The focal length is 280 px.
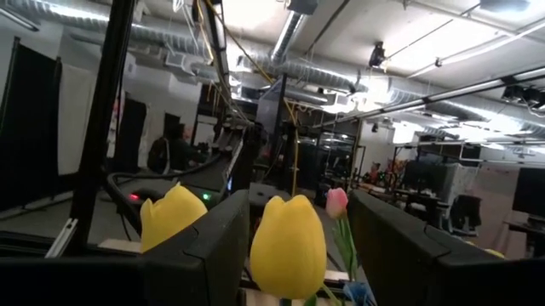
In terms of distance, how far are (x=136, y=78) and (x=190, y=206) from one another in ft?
19.739

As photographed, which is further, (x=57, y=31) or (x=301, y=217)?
(x=57, y=31)

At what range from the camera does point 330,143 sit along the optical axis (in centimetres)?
571.6

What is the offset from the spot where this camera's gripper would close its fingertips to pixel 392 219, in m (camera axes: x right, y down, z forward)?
(0.022, 0.000, -0.032)

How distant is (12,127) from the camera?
8.554 feet

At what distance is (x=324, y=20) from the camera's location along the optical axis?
3.446 meters

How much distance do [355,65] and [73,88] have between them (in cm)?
387.0

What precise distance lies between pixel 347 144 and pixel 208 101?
2.926 m

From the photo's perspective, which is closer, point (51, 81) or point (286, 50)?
point (51, 81)

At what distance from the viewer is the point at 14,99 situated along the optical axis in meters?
2.587

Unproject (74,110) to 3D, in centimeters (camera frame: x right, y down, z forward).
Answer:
(-245.0, -52.8, 334.8)

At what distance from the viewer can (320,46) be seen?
405.5cm

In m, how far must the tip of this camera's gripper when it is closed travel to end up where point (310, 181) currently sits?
5.648

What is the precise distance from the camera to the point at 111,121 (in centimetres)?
64.7

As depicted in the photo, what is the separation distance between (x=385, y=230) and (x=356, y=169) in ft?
18.515

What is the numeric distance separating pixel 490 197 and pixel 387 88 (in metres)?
2.461

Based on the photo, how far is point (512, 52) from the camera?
3.280 m

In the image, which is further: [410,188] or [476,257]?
[410,188]

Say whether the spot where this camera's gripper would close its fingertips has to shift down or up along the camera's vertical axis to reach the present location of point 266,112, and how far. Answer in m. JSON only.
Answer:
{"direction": "up", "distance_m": 0.204}

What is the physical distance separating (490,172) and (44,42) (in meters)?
7.178

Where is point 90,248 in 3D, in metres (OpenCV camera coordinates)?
(-0.454, 0.234, 0.675)

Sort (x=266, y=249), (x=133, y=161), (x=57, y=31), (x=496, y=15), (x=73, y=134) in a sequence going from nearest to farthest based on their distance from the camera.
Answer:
(x=266, y=249)
(x=496, y=15)
(x=73, y=134)
(x=57, y=31)
(x=133, y=161)

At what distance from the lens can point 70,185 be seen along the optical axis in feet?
11.499

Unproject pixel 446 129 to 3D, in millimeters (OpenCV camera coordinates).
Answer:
(3355, -478, 5365)

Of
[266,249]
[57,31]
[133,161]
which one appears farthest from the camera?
[133,161]

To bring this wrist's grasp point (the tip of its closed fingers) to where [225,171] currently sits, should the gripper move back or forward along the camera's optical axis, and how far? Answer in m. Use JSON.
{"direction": "forward", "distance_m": 0.303}

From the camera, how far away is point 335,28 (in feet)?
11.732
